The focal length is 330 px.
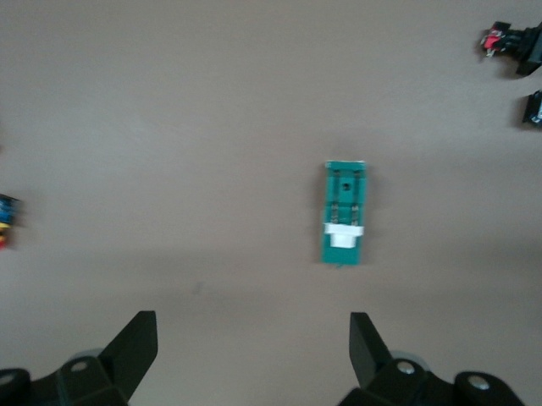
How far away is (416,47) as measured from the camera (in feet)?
1.25

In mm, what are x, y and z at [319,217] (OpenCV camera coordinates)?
(57, 14, 410)

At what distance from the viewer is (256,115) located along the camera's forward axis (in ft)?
1.35

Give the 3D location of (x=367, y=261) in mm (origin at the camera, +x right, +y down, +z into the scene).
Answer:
(117, 68, 406)

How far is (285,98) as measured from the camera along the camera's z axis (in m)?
0.41

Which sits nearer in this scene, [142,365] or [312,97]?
[142,365]

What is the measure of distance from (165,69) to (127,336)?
0.38m

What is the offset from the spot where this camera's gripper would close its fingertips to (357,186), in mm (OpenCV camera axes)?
(102, -84, 192)

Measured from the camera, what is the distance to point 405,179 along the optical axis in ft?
1.29

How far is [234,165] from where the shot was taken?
1.372 ft

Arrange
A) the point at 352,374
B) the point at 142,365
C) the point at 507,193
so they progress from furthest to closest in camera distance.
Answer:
the point at 352,374 → the point at 507,193 → the point at 142,365

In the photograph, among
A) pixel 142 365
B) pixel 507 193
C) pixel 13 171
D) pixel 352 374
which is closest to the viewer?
pixel 142 365

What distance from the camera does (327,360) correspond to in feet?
1.38

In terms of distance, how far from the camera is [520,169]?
0.38m

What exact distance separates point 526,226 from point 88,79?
22.81 inches

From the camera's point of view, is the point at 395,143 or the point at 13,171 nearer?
the point at 395,143

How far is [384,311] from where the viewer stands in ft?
1.34

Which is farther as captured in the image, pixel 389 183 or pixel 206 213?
pixel 206 213

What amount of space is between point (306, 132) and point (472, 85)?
20.0cm

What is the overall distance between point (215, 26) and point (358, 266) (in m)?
0.35

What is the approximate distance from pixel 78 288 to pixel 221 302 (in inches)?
8.16

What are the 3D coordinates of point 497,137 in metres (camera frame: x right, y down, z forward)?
(0.261, -0.081, 0.379)

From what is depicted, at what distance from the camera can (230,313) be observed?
43.2cm

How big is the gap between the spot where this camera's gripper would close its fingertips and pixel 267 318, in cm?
27.5

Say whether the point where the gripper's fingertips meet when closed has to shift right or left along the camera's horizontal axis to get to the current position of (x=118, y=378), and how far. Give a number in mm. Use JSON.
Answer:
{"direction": "left", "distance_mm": 45}

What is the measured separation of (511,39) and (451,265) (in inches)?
10.18

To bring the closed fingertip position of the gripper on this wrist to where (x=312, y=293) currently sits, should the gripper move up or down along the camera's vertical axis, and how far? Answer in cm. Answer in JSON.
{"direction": "down", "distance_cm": 4.8}
